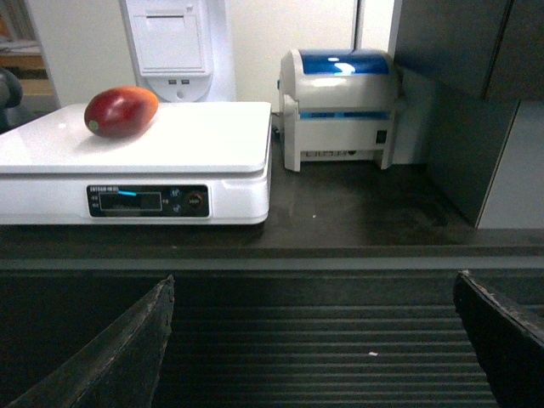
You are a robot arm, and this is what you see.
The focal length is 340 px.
Is a white-and-blue printer visible? (Y/N) Answer: Y
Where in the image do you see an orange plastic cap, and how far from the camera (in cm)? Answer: No orange plastic cap in this image
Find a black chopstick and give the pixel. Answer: No black chopstick in this image
In the actual world, pixel (172, 74) is how far from pixel (422, 46)? Use cm. Digits only. Answer: 41.6
Estimate the distance between the camera and pixel (458, 218). Use cm. Digits only. Answer: 41.8
